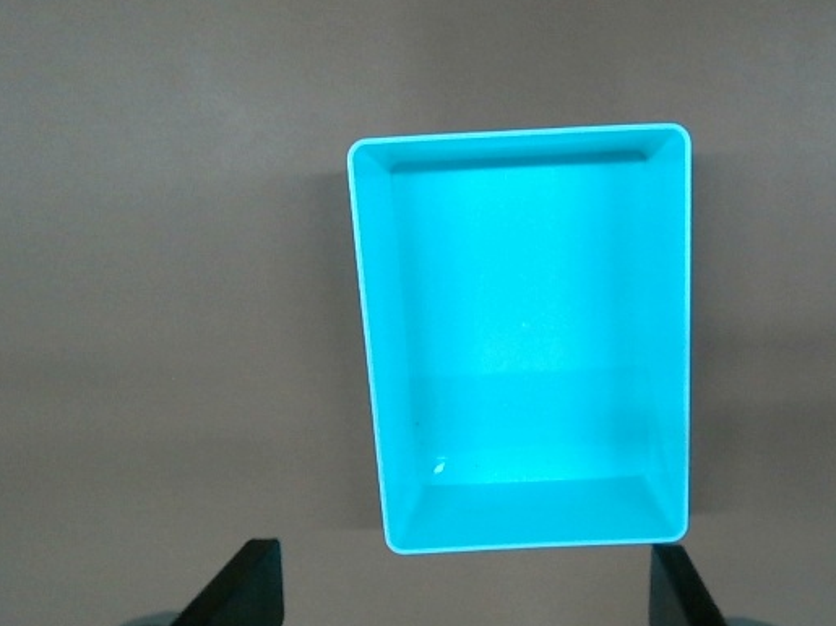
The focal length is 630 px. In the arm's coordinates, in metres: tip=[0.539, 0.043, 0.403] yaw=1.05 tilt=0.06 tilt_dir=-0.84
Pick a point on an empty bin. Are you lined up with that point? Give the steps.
Empty bin: at (526, 344)
Where the gripper would land: (505, 316)
Error right in the image ≈ 0.018 m
Error up in the image ≈ -0.025 m
Image right, in the arm's axes = (cos(yaw), sin(yaw)) = (cos(1.05), sin(1.05)) = (0.498, 0.867)
Image up, in the arm's axes = (-sin(yaw), cos(yaw)) = (-0.867, 0.498)
Move = error right × image right + error up × image up = 0.018 × (0.498, 0.867) + (-0.025) × (-0.867, 0.498) = (0.031, 0.003) m
Target = tip + move = (0.539, 0.043) + (0.031, 0.003) = (0.570, 0.046) m
Distance to move = √(0.031² + 0.003²) = 0.031 m
Lined up (within 0.02 m)? 0.031 ≥ 0.02, so no
